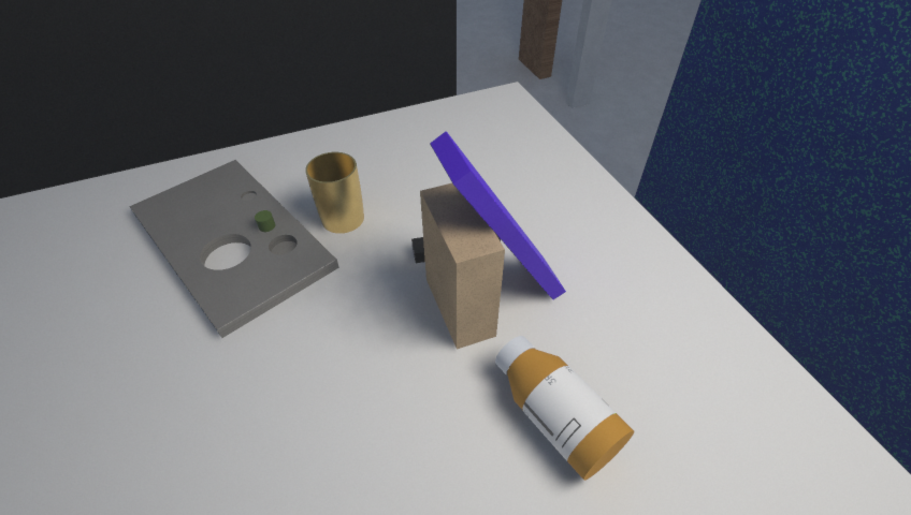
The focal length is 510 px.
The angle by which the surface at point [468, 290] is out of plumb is 0°.
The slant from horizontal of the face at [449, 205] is 0°.
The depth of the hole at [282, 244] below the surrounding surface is 9 mm.
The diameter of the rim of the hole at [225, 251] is 46 mm.
